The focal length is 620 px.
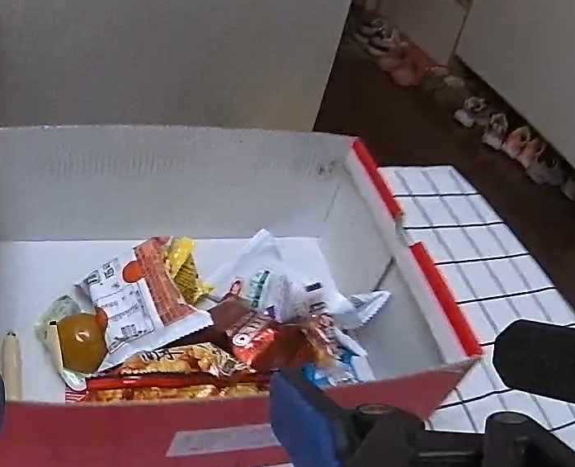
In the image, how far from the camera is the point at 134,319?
1.173 ft

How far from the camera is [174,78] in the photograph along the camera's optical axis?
1.25 meters

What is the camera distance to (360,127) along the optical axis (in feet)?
7.45

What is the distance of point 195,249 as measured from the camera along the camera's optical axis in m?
0.48

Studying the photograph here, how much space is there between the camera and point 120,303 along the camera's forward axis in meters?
0.37

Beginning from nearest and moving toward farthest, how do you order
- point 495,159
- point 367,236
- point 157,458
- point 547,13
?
point 157,458 → point 367,236 → point 547,13 → point 495,159

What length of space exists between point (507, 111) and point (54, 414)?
252.8 cm

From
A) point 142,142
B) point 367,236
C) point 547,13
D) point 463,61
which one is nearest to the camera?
point 142,142

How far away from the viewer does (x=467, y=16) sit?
2504 mm

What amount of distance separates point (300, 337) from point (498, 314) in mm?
243

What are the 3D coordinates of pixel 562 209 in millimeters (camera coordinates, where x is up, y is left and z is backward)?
(90, -1088, -2251)

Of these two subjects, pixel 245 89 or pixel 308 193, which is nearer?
pixel 308 193

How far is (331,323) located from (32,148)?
227 millimetres

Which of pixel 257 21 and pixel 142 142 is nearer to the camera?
pixel 142 142

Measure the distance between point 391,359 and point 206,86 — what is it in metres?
0.99

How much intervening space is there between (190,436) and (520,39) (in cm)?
236.6

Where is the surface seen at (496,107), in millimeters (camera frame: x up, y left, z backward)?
(519, -909, -2497)

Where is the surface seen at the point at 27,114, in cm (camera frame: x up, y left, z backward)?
(24.3, 51.4, -114.3)

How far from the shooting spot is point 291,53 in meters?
1.33

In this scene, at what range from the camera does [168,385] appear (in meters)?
0.30

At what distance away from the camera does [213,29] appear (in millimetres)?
1204

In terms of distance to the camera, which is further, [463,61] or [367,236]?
[463,61]

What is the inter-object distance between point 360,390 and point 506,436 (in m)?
0.22
